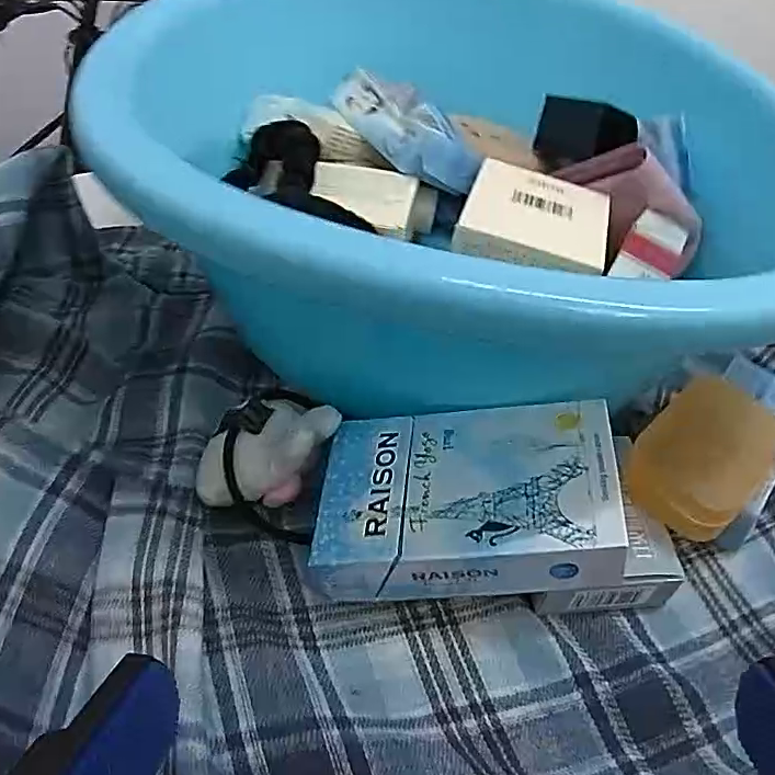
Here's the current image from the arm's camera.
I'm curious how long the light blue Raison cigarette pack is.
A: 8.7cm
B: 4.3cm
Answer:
A
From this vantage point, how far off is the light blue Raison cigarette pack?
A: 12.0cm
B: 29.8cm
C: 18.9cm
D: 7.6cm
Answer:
C
